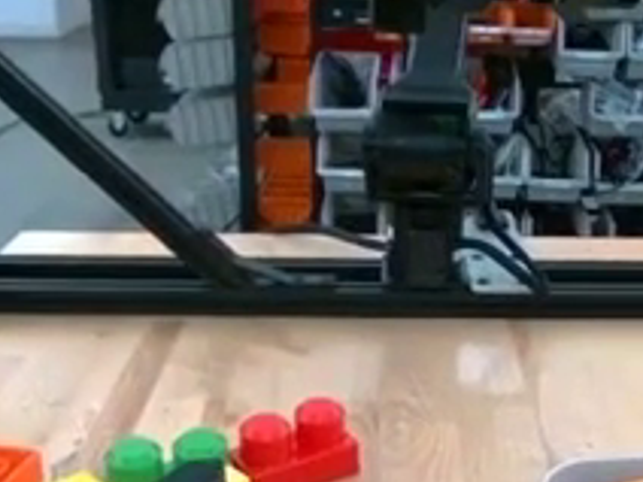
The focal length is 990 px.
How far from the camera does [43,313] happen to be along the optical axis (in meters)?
0.74

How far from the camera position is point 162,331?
704mm

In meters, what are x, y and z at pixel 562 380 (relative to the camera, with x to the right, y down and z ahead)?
(0.157, 0.090, 0.619)

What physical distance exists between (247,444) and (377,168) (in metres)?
0.26

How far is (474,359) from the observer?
65.1cm

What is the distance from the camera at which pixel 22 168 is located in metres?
3.82

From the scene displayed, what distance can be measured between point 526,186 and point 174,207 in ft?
5.67

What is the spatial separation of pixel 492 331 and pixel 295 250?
0.20 m

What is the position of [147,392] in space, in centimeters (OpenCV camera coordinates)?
(-10.7, 9.5, 61.5)

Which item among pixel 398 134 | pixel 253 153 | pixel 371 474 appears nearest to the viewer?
pixel 371 474

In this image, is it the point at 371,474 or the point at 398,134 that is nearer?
the point at 371,474

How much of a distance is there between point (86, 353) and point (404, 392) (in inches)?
8.72

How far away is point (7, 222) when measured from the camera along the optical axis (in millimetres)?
3224

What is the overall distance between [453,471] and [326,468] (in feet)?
0.23

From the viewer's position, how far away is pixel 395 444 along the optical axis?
1.806 ft

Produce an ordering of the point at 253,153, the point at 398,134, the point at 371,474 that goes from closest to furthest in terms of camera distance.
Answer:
1. the point at 371,474
2. the point at 398,134
3. the point at 253,153

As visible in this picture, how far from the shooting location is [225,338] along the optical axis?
2.267 ft

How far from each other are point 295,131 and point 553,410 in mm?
2286

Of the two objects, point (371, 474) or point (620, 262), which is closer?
point (371, 474)

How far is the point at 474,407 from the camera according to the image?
58.7cm

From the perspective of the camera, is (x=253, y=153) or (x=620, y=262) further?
(x=253, y=153)

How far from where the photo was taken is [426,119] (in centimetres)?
67.5

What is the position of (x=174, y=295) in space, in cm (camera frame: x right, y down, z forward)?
(-10.6, 4.1, 72.9)
